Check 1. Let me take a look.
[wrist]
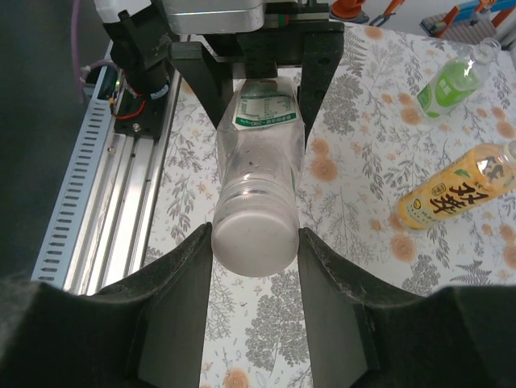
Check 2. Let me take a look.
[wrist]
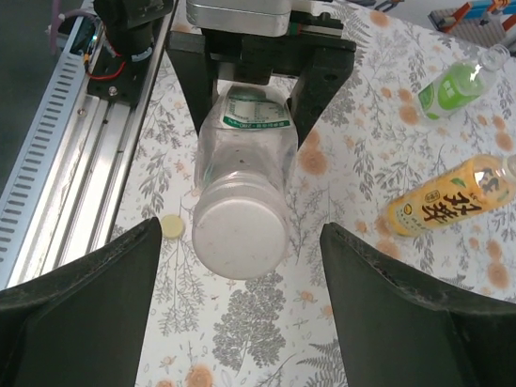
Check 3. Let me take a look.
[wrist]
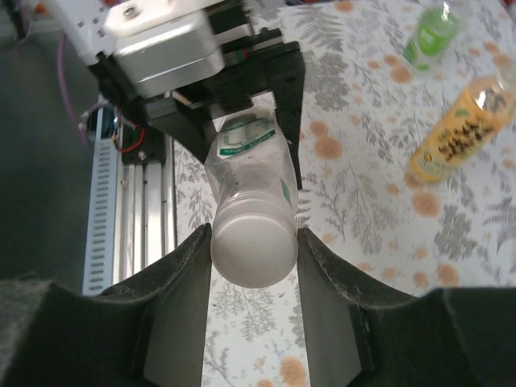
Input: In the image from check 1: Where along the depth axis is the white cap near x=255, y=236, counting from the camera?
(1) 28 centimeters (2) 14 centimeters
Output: 2
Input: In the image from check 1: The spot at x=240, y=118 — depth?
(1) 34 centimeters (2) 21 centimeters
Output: 2
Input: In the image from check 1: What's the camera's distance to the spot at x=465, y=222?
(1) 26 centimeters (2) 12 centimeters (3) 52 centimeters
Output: 3
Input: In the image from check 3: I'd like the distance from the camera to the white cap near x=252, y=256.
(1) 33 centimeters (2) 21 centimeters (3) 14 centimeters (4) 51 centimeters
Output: 3
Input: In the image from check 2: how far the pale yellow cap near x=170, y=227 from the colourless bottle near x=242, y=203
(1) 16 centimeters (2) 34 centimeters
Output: 2
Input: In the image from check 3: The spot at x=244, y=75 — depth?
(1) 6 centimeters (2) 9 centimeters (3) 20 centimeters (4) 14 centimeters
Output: 3
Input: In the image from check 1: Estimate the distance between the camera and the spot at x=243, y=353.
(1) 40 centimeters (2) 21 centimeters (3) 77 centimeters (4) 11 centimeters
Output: 1
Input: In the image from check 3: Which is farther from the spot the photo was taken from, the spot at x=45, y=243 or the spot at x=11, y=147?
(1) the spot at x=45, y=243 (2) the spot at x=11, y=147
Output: 2
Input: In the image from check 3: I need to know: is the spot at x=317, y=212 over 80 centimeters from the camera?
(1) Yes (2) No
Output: 2
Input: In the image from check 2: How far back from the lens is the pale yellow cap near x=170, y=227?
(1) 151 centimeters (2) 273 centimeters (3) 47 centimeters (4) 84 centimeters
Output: 3
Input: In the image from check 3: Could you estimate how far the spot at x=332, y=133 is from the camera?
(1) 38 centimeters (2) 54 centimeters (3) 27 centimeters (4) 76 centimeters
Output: 2
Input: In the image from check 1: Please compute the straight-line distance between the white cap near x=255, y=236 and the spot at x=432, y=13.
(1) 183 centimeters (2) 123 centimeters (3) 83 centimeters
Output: 3
